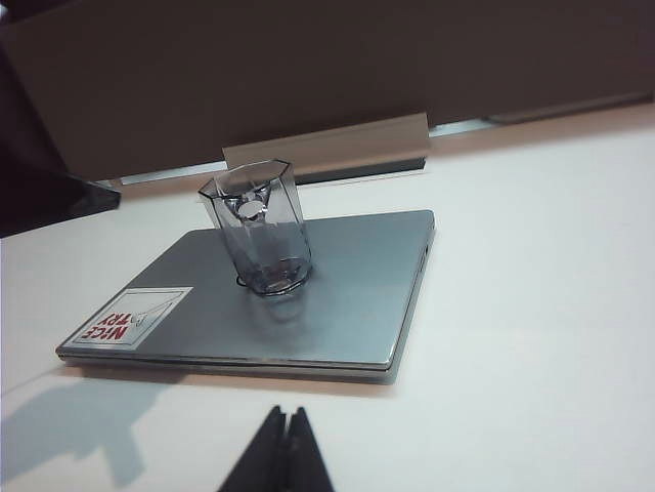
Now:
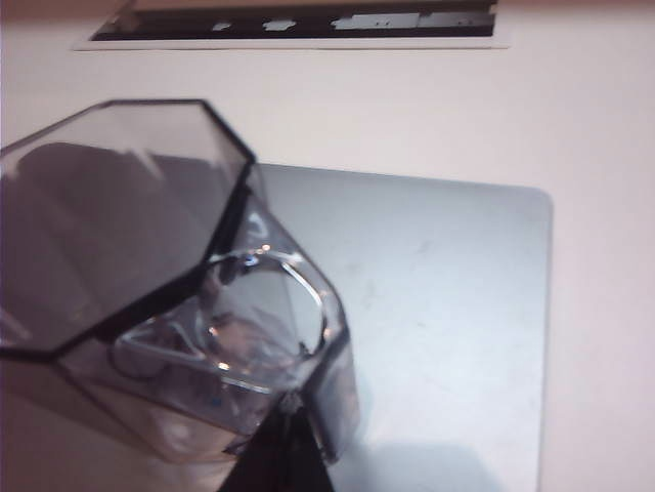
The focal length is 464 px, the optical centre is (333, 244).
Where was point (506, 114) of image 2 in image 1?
[425, 195]
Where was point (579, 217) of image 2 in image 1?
[452, 223]
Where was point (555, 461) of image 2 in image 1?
[427, 290]
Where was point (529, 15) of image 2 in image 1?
[443, 159]
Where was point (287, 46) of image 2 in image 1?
[316, 186]
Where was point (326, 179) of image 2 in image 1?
[334, 220]
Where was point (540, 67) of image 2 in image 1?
[445, 177]
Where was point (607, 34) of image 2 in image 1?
[481, 160]
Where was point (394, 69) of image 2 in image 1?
[372, 187]
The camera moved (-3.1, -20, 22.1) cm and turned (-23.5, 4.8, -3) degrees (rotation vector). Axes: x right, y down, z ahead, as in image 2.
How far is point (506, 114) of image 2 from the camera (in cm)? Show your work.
Match in image 1: (425, 195)
Lens distortion: small
Without the rotation = (425, 195) rotated by (23.5, -4.8, 3) degrees = (403, -12)
Disparity in y = -12 - 114 = -126 px
Pixels from centre = -12 - 244 = -256 px
Depth = (focal length · move down - pixels from centre · move ahead) / disparity = (464 · (-20) - (-256) · 22.1) / (-126) = (-9280 - (-5657.6)) / (-126) = -3622.4 / (-126) = 28.7 cm
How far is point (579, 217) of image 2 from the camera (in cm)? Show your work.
Match in image 1: (452, 223)
Lens distortion: small
Without the rotation = (452, 223) rotated by (23.5, -4.8, 3) degrees = (428, 25)
Disparity in y = 25 - 217 = -192 px
Pixels from centre = 25 - 244 = -219 px
Depth = (focal length · move down - pixels from centre · move ahead) / disparity = (464 · (-20) - (-219) · 22.1) / (-192) = (-9280 - (-4839.9)) / (-192) = -4440.1 / (-192) = 23.1 cm
